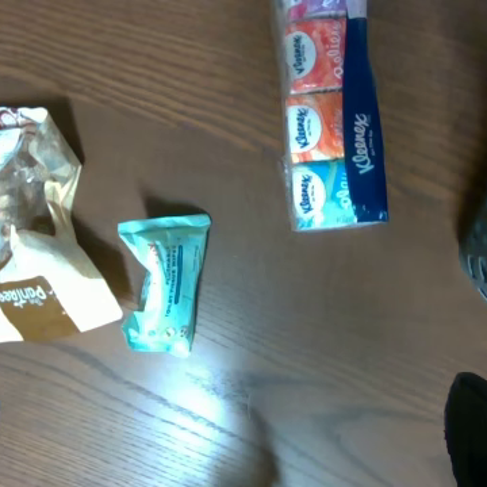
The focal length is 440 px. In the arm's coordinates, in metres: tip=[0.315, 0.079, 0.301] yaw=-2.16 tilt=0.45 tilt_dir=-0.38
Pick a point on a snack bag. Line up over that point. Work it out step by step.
Snack bag: at (41, 288)
Going straight down, the gripper lands at: (234, 275)
Gap right in the picture ≈ -0.165 m
Gap up in the picture ≈ -0.010 m
Picture right, in the arm's axes = (cos(yaw), sin(yaw)) = (cos(-2.16), sin(-2.16)) = (-0.556, -0.831)
Picture up, in the arm's axes = (-sin(yaw), cos(yaw)) = (0.831, -0.556)
Move = gap right × picture right + gap up × picture up = -0.165 × (-0.556, -0.831) + (-0.010) × (0.831, -0.556) = (0.083, 0.143) m
New position = tip + move = (0.315, 0.079) + (0.083, 0.143) = (0.398, 0.222) m
Distance to move = √(0.083² + 0.143²) = 0.165 m
Lined up before the move (within 0.02 m)? 0.165 ≥ 0.02, so no
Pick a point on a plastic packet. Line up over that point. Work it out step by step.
Plastic packet: at (336, 150)
Going straight down, the gripper lands at: (234, 275)
Gap right in the picture ≈ 0.079 m
Gap up in the picture ≈ 0.103 m
Picture right, in the arm's axes = (cos(yaw), sin(yaw)) = (cos(-2.16), sin(-2.16)) = (-0.556, -0.831)
Picture up, in the arm's axes = (-sin(yaw), cos(yaw)) = (0.831, -0.556)
Move = gap right × picture right + gap up × picture up = 0.079 × (-0.556, -0.831) + 0.103 × (0.831, -0.556) = (0.042, -0.123) m
New position = tip + move = (0.315, 0.079) + (0.042, -0.123) = (0.357, -0.044) m
Distance to move = √(0.042² + (-0.123)²) = 0.130 m
Lined up before the move (within 0.02 m)? 0.130 ≥ 0.02, so no
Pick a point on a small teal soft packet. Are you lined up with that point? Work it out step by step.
Small teal soft packet: at (164, 241)
Going straight down, the gripper lands at: (234, 275)
Gap right in the picture ≈ -0.057 m
Gap up in the picture ≈ 0.032 m
Picture right, in the arm's axes = (cos(yaw), sin(yaw)) = (cos(-2.16), sin(-2.16)) = (-0.556, -0.831)
Picture up, in the arm's axes = (-sin(yaw), cos(yaw)) = (0.831, -0.556)
Move = gap right × picture right + gap up × picture up = -0.057 × (-0.556, -0.831) + 0.032 × (0.831, -0.556) = (0.058, 0.030) m
New position = tip + move = (0.315, 0.079) + (0.058, 0.030) = (0.373, 0.109) m
Distance to move = √(0.058² + 0.030²) = 0.065 m
Lined up (within 0.02 m)? 0.065 ≥ 0.02, so no
